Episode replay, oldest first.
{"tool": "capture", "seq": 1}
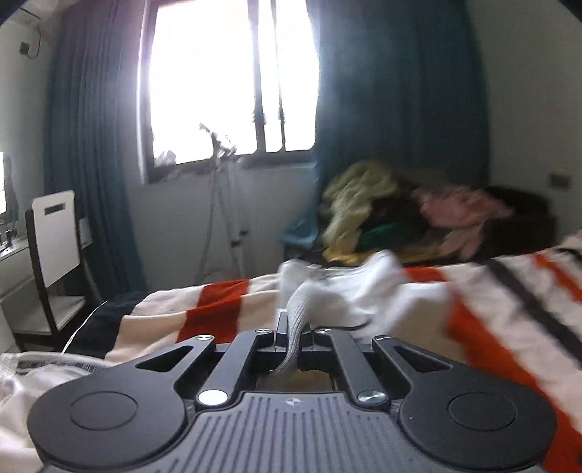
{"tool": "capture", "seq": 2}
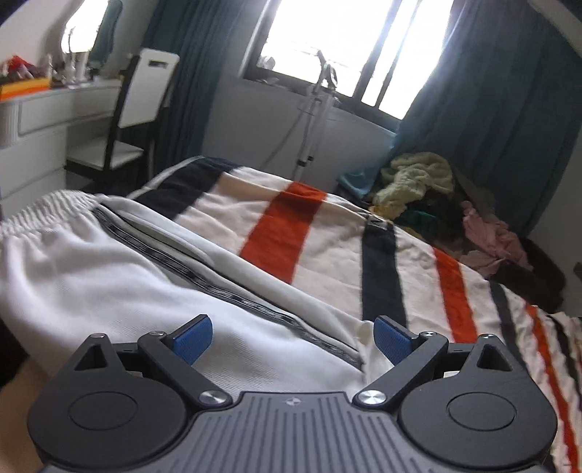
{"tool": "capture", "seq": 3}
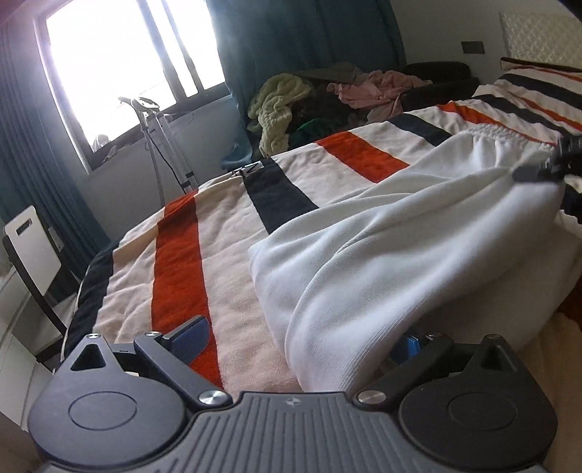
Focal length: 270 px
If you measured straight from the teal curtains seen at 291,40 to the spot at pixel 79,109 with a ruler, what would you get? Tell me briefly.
About 1.50 m apart.
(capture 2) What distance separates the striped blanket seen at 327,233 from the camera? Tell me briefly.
Somewhere near 0.54 m.
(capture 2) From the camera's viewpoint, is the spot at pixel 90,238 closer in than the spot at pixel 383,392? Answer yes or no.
no
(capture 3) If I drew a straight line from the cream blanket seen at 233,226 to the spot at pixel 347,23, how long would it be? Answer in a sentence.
That's roughly 1.91 m.
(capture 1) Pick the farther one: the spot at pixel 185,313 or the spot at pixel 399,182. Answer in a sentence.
The spot at pixel 399,182 is farther.
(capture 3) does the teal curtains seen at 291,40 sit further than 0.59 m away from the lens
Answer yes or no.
yes
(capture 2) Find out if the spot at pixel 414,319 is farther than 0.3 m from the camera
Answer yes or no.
yes
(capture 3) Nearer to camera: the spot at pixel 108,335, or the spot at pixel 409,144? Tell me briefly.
The spot at pixel 108,335.
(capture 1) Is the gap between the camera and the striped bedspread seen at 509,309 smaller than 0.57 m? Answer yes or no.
yes
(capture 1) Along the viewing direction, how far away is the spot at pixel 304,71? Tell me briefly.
Roughly 1.51 m.
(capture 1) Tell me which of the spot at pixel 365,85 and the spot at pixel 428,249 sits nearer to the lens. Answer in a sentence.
The spot at pixel 428,249 is closer to the camera.
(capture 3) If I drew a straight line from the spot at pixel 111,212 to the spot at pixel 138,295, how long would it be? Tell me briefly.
Roughly 1.56 m in a straight line.
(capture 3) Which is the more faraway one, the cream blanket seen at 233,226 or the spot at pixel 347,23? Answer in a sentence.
That's the spot at pixel 347,23.
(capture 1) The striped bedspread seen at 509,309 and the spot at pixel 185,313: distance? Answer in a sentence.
That's roughly 0.58 m.
